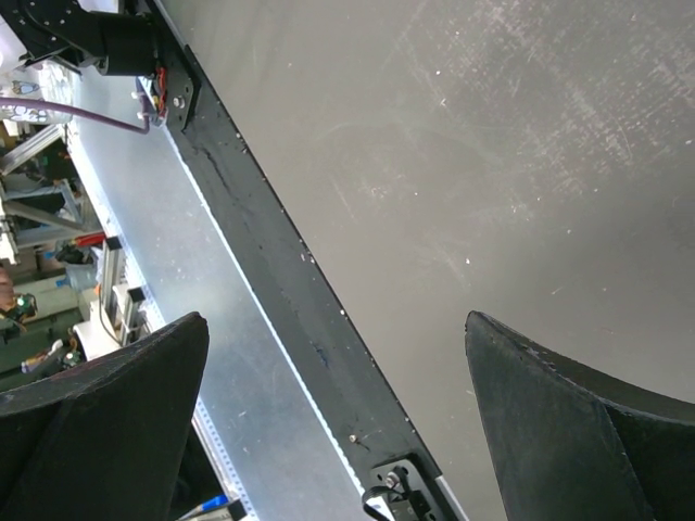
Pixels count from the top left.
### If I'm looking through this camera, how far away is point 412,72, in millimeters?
254 mm.

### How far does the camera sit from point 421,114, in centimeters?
25.7 cm.

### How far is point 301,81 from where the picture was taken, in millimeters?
329 mm.

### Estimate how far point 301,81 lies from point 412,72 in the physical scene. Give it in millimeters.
109 mm.

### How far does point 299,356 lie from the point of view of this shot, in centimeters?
43.6 cm.

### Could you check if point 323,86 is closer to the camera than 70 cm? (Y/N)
Y.

